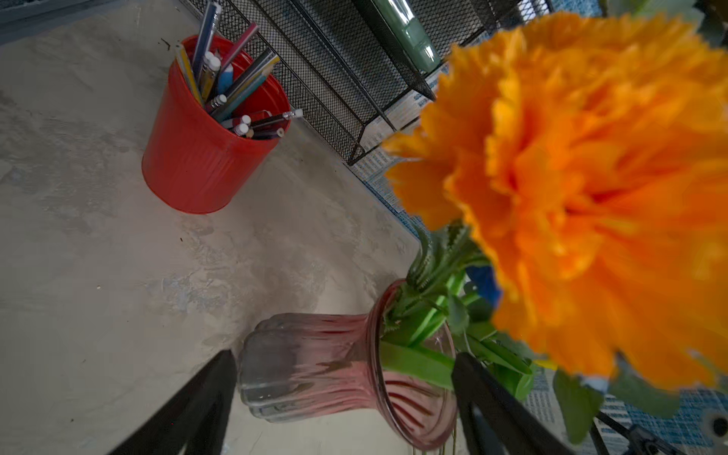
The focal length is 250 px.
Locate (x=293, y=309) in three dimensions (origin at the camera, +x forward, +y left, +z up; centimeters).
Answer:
(35.4, 8.2, -11.5)

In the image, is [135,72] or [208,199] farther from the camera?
[135,72]

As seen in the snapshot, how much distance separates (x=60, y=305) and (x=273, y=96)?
25.7cm

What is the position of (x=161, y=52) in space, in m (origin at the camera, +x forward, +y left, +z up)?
(0.354, 0.266, 0.220)

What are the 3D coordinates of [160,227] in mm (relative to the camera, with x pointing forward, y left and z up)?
(281, 211, -6)

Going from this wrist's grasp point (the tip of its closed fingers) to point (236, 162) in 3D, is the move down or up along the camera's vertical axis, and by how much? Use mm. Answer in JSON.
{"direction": "up", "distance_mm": 101}

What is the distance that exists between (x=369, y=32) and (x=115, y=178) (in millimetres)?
381

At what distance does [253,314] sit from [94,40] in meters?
0.360

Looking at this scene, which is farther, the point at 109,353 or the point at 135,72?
the point at 135,72

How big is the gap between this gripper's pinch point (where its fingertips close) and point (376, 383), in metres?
0.061

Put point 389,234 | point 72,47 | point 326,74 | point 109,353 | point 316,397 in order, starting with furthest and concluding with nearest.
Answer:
point 389,234 → point 326,74 → point 72,47 → point 109,353 → point 316,397

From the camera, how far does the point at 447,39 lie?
1.249 ft

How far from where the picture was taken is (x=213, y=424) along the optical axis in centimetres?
7.3

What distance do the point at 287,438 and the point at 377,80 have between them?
0.499 m

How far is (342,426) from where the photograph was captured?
34.5 centimetres

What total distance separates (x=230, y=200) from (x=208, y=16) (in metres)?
0.188

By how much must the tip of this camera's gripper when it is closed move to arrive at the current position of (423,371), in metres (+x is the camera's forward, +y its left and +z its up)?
(0.047, -0.040, -0.029)

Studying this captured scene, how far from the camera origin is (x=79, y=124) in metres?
0.263

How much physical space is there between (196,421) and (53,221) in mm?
280

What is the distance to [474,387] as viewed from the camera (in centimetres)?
8.3

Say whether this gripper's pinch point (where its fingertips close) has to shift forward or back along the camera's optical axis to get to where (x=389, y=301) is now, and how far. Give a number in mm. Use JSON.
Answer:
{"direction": "forward", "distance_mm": 67}

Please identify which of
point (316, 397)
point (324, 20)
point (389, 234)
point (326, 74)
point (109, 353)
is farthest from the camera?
point (389, 234)

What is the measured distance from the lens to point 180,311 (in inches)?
10.50

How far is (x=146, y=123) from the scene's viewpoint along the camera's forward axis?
0.308 meters

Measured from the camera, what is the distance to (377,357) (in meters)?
0.146

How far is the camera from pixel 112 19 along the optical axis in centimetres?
32.4

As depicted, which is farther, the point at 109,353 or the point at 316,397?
the point at 109,353
